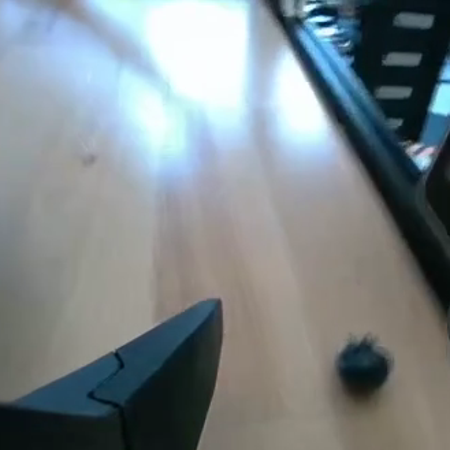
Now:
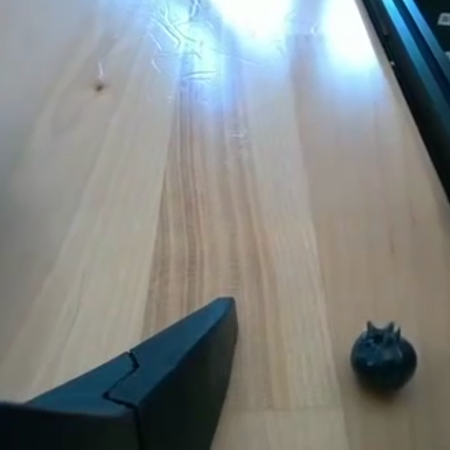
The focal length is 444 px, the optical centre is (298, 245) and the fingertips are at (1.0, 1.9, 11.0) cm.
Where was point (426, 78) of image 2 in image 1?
[372, 141]
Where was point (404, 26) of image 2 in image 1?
[349, 99]
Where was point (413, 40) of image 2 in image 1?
[359, 110]
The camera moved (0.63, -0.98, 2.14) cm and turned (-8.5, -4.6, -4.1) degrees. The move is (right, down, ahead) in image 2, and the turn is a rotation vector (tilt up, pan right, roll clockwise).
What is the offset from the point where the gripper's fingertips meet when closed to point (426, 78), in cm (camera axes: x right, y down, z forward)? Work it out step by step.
Match in image 1: (372, 141)
Lens distortion: small
Corrected for the turn = (372, 141) rotated by (8.5, 4.6, 4.1) degrees = (424, 73)
Shift in y = 73 − 78 = -5 px, too small to triangulate
Estimated depth ≈ 18.9 cm
Right of the camera = (x − centre x) × depth ÷ focal length = (426 − 298) × 18.9 ÷ 444 = 5.4 cm
Down from the camera = (y − centre y) × depth ÷ focal length = (78 − 245) × 18.9 ÷ 444 = -7.1 cm
From the fingertips = (right, down, depth) − fingertips = (5.4, -7.1, 18.9) − (1.0, 1.9, 11.0) = (4.4, -9.0, 7.9) cm
Between the fingers? no
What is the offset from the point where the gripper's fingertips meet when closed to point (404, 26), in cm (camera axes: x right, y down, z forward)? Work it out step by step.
Match in image 1: (349, 99)
Lens distortion: small
Corrected for the turn = (349, 99) rotated by (8.5, 4.6, 4.1) degrees = (404, 25)
Shift in y = 25 − 26 = -1 px, too small to triangulate
Estimated depth ≈ 22.0 cm
Right of the camera = (x − centre x) × depth ÷ focal length = (404 − 298) × 22.0 ÷ 444 = 5.3 cm
Down from the camera = (y − centre y) × depth ÷ focal length = (26 − 245) × 22.0 ÷ 444 = -10.9 cm
From the fingertips = (right, down, depth) − fingertips = (5.3, -10.9, 22.0) − (1.0, 1.9, 11.0) = (4.3, -12.8, 11.0) cm
Between the fingers? no
